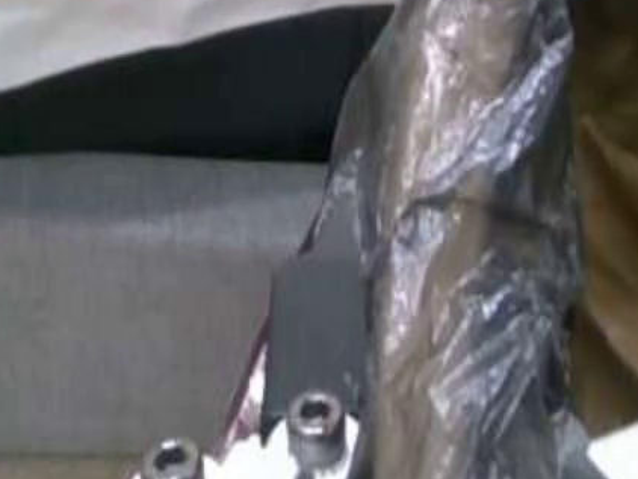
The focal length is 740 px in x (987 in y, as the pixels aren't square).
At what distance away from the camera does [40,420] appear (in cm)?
48.7

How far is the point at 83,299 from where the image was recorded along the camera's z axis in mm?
424

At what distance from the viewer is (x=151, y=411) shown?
1.596 ft

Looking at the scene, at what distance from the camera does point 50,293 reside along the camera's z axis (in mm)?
420

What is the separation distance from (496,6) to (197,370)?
15.05 inches

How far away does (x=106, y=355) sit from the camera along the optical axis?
45.3 cm

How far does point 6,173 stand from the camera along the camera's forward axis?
386 millimetres

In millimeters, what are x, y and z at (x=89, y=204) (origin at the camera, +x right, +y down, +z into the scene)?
(-122, -14, 391)

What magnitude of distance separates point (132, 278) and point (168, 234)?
1.40 inches

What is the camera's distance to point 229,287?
422mm

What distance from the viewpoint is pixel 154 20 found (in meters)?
0.283

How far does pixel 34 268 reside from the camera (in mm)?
409

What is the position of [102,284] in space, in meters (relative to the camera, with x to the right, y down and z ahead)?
(-0.123, 0.019, 0.416)

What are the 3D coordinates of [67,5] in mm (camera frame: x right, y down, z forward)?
(-94, -65, 271)
